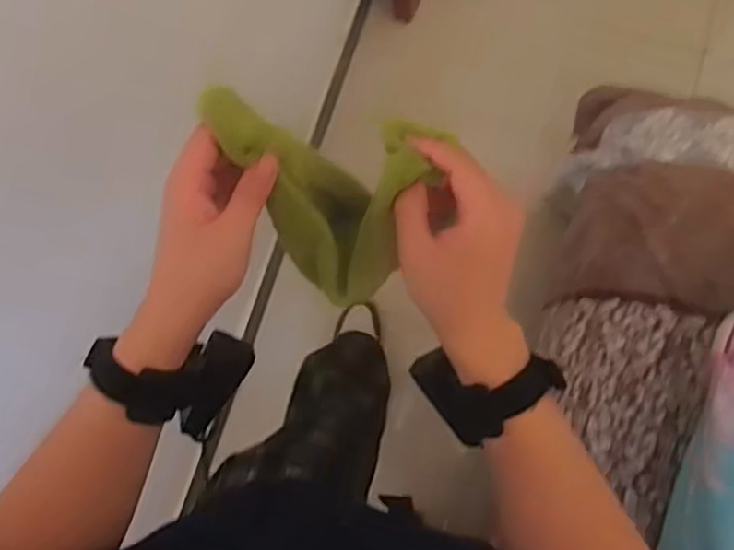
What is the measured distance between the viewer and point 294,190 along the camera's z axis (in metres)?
0.434

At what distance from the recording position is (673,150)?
38.32 inches

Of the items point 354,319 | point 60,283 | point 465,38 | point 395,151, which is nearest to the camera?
point 395,151

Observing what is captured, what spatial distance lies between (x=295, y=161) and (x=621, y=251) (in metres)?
0.673

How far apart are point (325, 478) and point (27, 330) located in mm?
335

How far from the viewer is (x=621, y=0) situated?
7.469 feet

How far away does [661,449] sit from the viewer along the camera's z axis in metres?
0.853

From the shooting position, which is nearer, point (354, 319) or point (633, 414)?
point (633, 414)

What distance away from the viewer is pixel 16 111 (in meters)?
0.551

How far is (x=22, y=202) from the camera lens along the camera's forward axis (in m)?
0.578

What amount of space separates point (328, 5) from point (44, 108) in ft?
3.066

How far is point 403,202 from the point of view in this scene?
41.8 centimetres

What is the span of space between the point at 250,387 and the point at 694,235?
0.953 metres

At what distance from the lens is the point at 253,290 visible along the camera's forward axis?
1.410m

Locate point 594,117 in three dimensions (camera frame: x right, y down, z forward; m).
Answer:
(0.392, -0.272, 1.167)

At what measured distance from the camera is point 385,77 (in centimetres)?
168.1

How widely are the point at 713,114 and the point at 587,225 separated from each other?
0.238 meters

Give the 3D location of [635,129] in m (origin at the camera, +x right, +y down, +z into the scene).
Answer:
(0.409, -0.222, 1.027)

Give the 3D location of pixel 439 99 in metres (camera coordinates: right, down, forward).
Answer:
(0.181, -0.438, 1.696)

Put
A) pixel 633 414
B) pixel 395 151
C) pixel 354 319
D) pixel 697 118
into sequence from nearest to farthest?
pixel 395 151 < pixel 633 414 < pixel 697 118 < pixel 354 319

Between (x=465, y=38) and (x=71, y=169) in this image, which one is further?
(x=465, y=38)

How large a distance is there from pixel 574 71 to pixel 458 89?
0.968 m

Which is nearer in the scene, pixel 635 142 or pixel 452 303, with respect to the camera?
pixel 452 303
